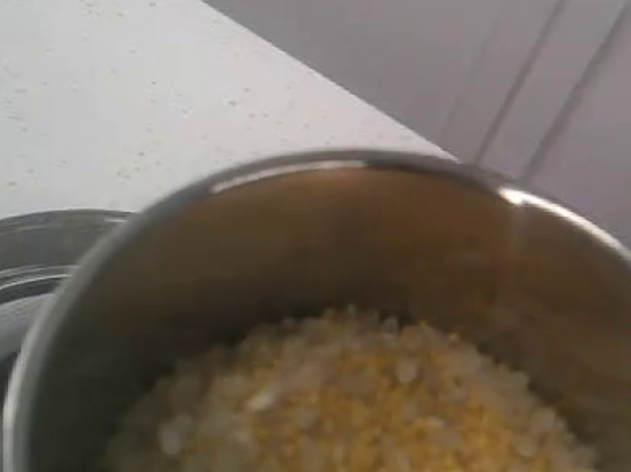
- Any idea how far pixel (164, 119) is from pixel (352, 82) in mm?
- 655 mm.
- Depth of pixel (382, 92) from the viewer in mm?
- 1086 mm.
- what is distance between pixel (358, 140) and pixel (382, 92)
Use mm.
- 601 mm.
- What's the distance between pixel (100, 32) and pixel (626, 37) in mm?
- 594 mm.
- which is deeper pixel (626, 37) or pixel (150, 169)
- Pixel (626, 37).
